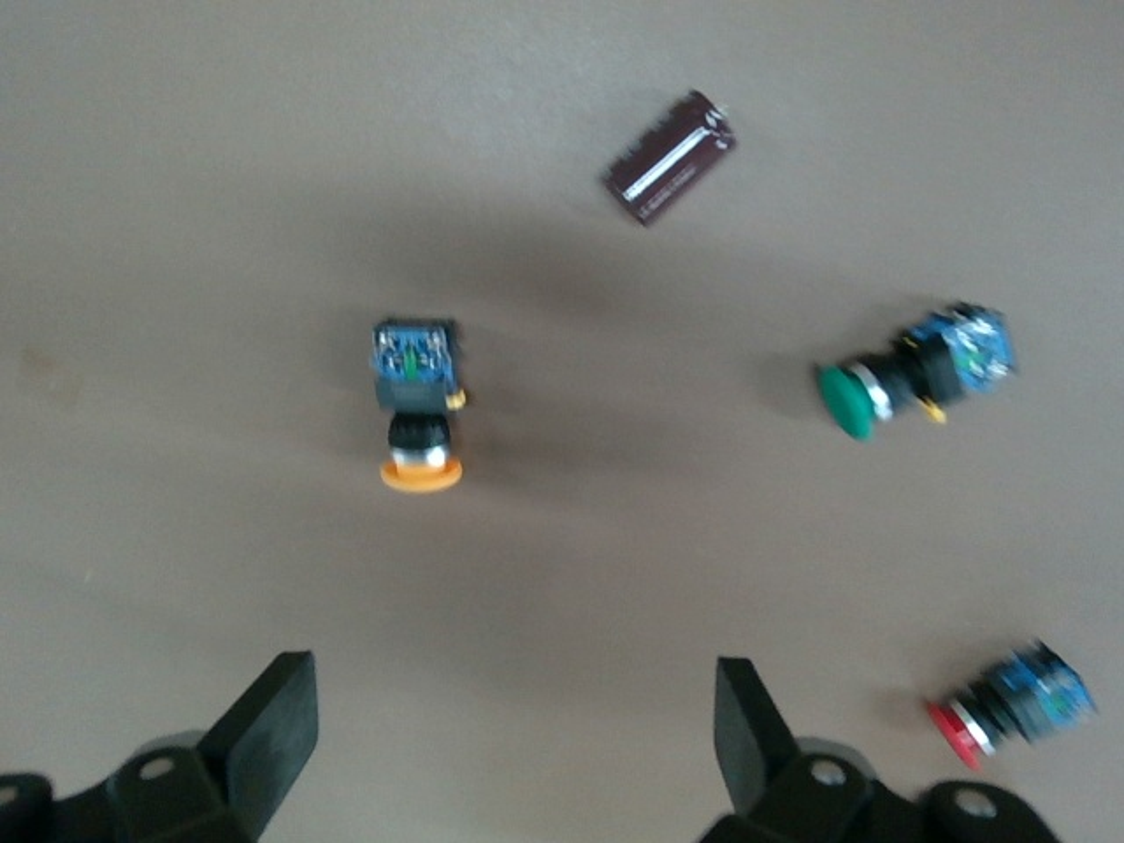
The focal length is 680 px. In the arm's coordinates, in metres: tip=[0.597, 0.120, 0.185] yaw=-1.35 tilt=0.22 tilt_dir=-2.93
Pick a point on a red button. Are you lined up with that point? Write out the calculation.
Red button: pixel (1010, 699)
Where the gripper would land: (541, 417)
Offset right in the picture: about 0.260 m
Offset up in the picture: about -0.164 m
Picture right, in the arm's axes = (cos(yaw), sin(yaw)) = (cos(-1.35), sin(-1.35)) = (0.219, -0.976)
Picture up, in the arm's axes = (-sin(yaw), cos(yaw)) = (0.976, 0.219)
Move = offset right * picture right + offset up * picture up = 0.260 * (0.219, -0.976) + (-0.164) * (0.976, 0.219) = (-0.103, -0.290) m
New position = tip + move = (0.597, 0.120) + (-0.103, -0.290) = (0.494, -0.170) m
Length of the move = sqrt((-0.103)^2 + (-0.290)^2) = 0.308 m
Lined up (within 0.02 m)? 0.308 >= 0.02, so no
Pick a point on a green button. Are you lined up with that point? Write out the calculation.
Green button: pixel (907, 373)
Where the gripper would land: (541, 417)
Offset right in the picture: about 0.170 m
Offset up in the picture: about 0.027 m
Picture right, in the arm's axes = (cos(yaw), sin(yaw)) = (cos(-1.35), sin(-1.35)) = (0.219, -0.976)
Picture up, in the arm's axes = (-sin(yaw), cos(yaw)) = (0.976, 0.219)
Move = offset right * picture right + offset up * picture up = 0.170 * (0.219, -0.976) + 0.027 * (0.976, 0.219) = (0.064, -0.160) m
New position = tip + move = (0.597, 0.120) + (0.064, -0.160) = (0.661, -0.040) m
Length of the move = sqrt(0.064^2 + (-0.160)^2) = 0.172 m
Lined up (within 0.02 m)? 0.172 >= 0.02, so no
